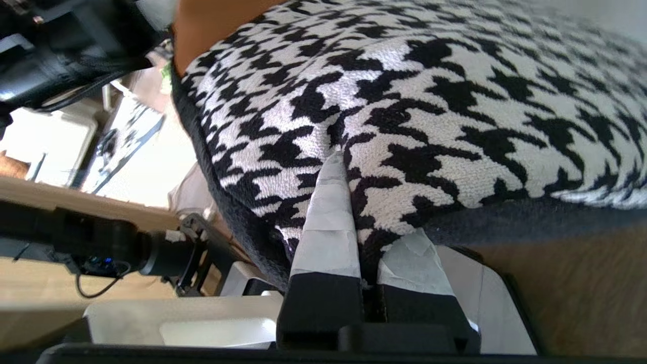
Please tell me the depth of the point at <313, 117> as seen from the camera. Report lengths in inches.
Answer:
5.9 inches.
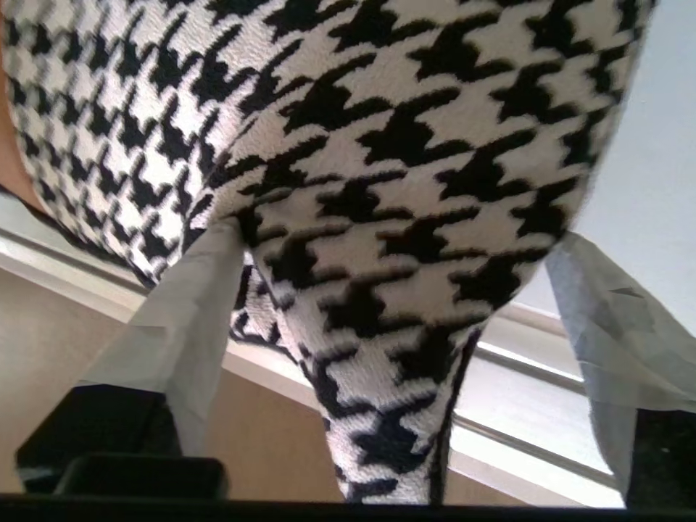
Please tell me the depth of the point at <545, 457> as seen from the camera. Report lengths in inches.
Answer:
11.5 inches.
